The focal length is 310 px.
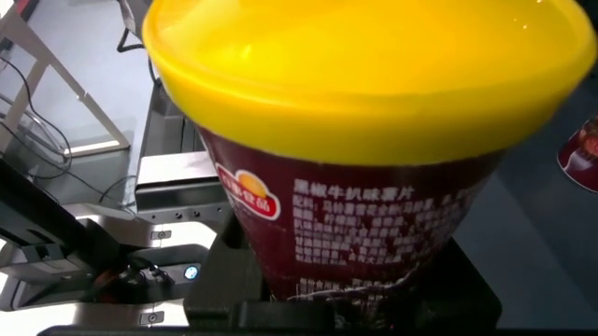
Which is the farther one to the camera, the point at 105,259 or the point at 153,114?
the point at 153,114

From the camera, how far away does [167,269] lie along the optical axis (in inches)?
15.95

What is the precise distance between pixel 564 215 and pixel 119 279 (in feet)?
1.492

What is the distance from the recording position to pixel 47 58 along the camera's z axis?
115.0 centimetres

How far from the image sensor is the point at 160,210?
444mm

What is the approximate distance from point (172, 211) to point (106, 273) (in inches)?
5.17

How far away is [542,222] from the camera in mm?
268

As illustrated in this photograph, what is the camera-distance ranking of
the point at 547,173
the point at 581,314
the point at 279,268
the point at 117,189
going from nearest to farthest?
the point at 279,268 < the point at 581,314 < the point at 547,173 < the point at 117,189

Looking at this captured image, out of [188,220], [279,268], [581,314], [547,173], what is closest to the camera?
[279,268]

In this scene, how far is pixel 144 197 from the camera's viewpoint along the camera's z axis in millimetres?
436

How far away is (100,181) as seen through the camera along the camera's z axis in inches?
59.73

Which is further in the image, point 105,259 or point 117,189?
point 117,189

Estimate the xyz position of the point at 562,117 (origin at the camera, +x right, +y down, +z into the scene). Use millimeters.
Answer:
(286, -54, 335)

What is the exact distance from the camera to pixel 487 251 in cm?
25.5

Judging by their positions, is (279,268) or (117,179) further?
(117,179)

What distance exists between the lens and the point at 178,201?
446 millimetres

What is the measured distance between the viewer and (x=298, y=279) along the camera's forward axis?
0.222 feet

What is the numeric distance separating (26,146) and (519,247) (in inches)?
87.36

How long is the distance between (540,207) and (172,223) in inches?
16.58

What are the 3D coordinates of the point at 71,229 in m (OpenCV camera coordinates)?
(-0.205, 0.056, 0.275)

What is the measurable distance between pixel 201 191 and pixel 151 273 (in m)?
0.124

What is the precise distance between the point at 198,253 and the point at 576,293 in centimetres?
38.8

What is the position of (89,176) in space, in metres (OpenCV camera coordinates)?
(-1.059, 0.050, 1.539)
